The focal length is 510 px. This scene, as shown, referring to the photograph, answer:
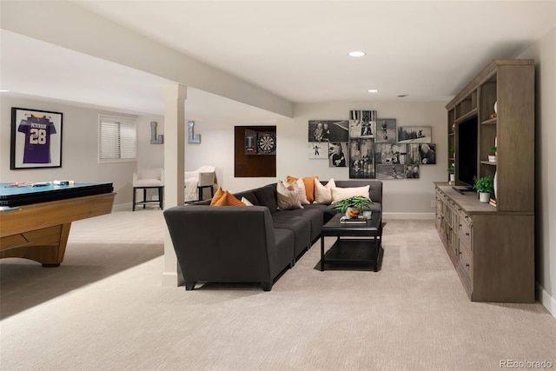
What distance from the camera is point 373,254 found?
19.4 ft

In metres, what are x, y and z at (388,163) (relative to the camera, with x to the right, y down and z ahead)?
(2.05, -0.40, 9.45)

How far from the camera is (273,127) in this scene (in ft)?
39.9

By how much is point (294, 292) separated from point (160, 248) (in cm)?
276

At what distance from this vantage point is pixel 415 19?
3.65 m

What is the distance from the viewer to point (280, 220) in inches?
246

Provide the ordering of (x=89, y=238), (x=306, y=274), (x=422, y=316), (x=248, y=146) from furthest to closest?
(x=248, y=146)
(x=89, y=238)
(x=306, y=274)
(x=422, y=316)

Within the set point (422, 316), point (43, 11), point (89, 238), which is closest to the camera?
point (43, 11)

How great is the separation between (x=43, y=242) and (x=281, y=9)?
363cm

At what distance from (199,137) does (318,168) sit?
3628 millimetres

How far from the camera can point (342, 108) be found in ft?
31.4

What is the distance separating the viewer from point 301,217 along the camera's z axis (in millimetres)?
6465

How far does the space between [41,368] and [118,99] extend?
397 cm

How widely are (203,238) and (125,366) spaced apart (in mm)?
1615

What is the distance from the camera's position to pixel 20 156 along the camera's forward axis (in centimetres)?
818

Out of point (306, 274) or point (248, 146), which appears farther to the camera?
point (248, 146)

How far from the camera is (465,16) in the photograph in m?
3.59

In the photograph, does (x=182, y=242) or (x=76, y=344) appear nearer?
(x=76, y=344)

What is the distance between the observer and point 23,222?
4.39m

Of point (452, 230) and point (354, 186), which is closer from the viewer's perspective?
point (452, 230)

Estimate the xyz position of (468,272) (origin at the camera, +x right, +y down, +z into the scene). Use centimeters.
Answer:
(167, 76, 446)

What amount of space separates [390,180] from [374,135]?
2.91 feet

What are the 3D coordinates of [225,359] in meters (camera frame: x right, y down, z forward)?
(-0.32, 1.05, 3.08)
